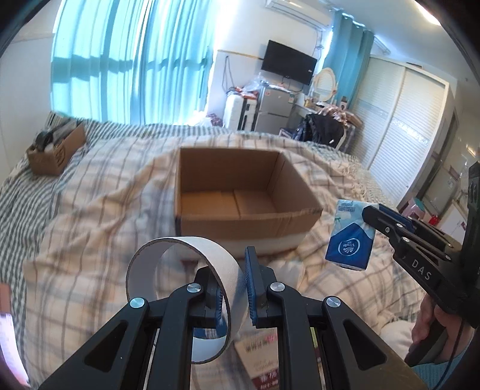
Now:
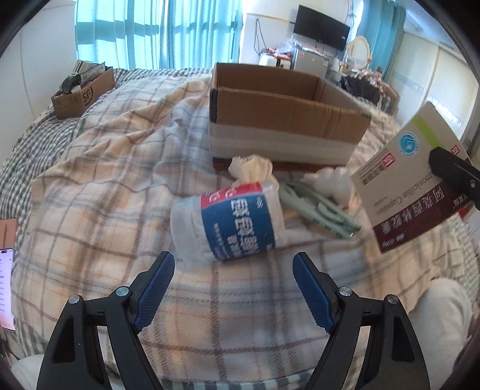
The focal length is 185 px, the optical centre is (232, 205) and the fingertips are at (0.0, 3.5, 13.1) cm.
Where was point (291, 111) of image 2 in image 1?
[246, 226]
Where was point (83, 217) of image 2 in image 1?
[84, 312]
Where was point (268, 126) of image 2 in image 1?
[226, 239]
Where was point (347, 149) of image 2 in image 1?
[299, 236]
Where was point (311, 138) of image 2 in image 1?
[265, 239]
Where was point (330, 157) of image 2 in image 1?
[283, 245]
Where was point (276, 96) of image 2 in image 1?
[232, 219]
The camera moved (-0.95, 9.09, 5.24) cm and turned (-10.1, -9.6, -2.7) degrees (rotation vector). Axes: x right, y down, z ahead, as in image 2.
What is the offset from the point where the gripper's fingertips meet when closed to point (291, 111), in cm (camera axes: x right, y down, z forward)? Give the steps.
Match in image 1: (246, 226)
Lens distortion: too large to triangulate
Depth: about 17.6 cm
Right of the camera: about 6.4 cm
Down from the camera: about -10.3 cm
Offset = (right, down, depth) - fingertips = (6.4, -10.3, 17.6) - (0.0, 3.5, 13.1) = (6.4, -13.8, 4.5) cm
Is that point where the fingertips would close? no
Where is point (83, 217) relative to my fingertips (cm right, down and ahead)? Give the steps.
Match in image 1: (84, 312)
Lens distortion: too large to triangulate
Depth: about 16.1 cm
Right of the camera: about -17.1 cm
Down from the camera: about 1.4 cm
Offset = (right, down, depth) - fingertips = (-17.1, 1.4, 16.1) - (0.0, 3.5, 13.1) = (-17.1, -2.1, 3.0) cm
Is that point where the fingertips would close? no
